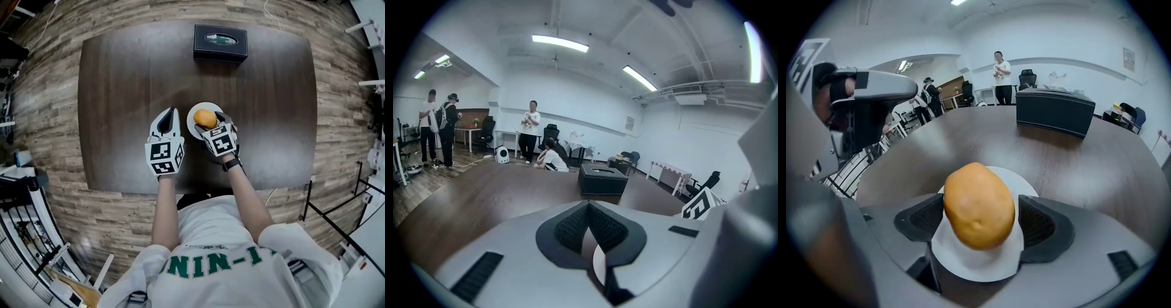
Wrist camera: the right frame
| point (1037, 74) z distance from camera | 2018 mm |
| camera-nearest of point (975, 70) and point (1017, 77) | point (1017, 77) |
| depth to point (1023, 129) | 269 mm |
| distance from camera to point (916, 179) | 211 mm |
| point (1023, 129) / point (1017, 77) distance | 3384 mm |
